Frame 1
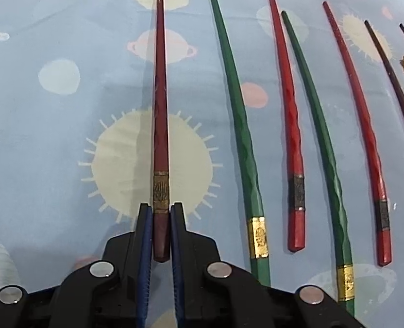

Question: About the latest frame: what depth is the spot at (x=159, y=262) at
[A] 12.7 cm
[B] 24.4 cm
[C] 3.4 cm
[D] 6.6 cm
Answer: A

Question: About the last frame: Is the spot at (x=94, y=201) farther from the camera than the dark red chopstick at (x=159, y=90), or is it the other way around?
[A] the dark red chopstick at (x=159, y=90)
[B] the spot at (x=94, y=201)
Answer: A

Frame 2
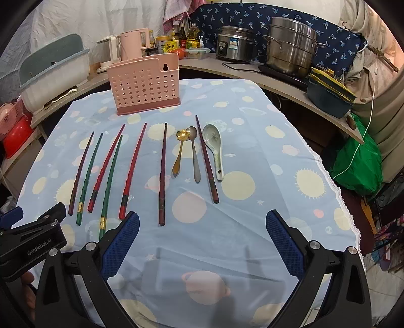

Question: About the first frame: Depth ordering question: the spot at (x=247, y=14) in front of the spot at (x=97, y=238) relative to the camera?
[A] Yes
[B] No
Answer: B

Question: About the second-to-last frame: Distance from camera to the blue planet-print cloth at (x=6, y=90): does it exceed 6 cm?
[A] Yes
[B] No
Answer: A

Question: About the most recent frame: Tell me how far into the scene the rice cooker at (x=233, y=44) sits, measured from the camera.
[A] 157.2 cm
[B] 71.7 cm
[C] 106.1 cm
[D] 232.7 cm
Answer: B

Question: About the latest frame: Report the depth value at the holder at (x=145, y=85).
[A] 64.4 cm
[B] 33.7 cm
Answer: B

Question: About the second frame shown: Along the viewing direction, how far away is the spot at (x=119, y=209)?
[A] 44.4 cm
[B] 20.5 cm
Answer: B

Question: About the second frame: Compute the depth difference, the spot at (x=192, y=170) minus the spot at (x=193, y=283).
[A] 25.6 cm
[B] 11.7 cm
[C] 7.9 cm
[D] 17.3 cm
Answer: B

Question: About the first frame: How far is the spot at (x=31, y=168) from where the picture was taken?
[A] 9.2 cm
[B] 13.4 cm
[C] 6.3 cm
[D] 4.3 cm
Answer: B

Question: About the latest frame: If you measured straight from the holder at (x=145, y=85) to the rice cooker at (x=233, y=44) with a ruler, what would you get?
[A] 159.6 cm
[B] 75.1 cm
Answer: B

